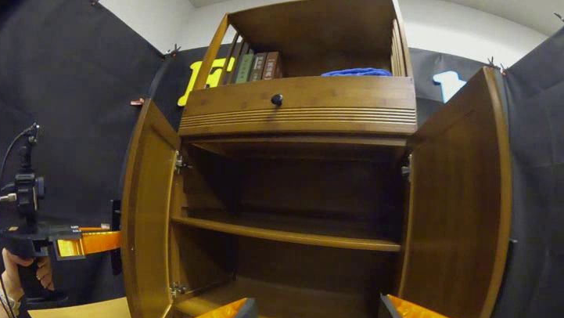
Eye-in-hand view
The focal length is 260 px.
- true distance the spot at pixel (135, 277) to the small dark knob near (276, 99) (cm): 49
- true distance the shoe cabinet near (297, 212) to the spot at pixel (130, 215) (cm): 54
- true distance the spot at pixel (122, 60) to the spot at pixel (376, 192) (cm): 134
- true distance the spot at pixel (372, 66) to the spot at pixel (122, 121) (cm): 117
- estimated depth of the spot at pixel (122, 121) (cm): 105
